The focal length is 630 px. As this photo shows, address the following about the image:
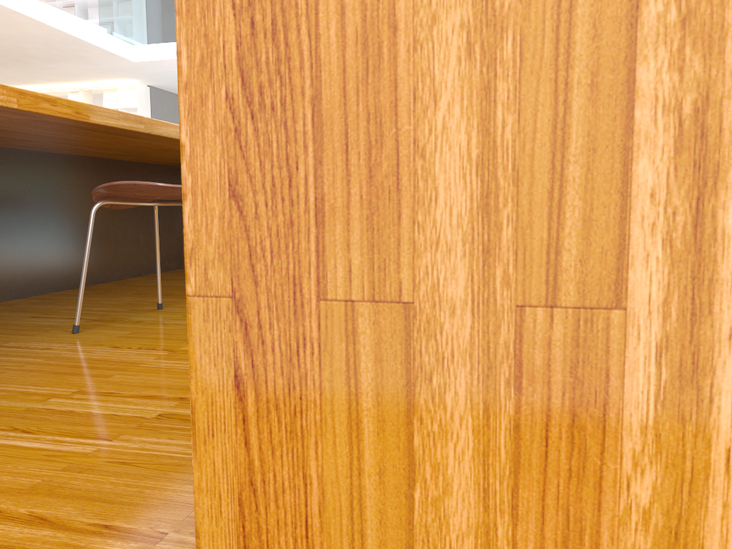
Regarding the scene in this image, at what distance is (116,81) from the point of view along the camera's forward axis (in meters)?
10.1

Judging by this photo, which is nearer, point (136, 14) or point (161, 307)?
point (161, 307)

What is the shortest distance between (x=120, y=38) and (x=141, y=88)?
4.50 feet

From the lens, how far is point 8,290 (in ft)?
7.62

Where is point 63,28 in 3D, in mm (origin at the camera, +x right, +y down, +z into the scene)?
(-3600, -2927, 7556)

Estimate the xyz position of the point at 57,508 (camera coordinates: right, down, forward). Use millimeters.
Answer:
(-346, 263, 711)

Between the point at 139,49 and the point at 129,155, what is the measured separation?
22.5 feet

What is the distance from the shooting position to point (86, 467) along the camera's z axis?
0.82 metres

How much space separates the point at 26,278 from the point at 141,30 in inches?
293

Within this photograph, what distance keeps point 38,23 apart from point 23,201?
240 inches

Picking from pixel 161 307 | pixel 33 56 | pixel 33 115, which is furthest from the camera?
pixel 33 56

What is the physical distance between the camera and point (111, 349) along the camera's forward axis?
4.94 feet

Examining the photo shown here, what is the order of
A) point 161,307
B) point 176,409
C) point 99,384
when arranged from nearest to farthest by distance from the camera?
point 176,409 → point 99,384 → point 161,307

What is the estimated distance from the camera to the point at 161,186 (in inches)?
64.2

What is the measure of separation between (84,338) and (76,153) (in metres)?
1.22

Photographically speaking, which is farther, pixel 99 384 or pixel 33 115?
pixel 33 115

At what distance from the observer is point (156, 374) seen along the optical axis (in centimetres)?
128

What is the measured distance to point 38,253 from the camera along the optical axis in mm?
2463

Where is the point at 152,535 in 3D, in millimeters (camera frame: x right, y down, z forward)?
(-219, 268, 651)

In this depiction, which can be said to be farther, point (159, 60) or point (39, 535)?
point (159, 60)

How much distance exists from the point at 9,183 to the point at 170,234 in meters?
1.09

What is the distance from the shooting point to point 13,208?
2.34 m

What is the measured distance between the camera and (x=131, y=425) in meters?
0.98
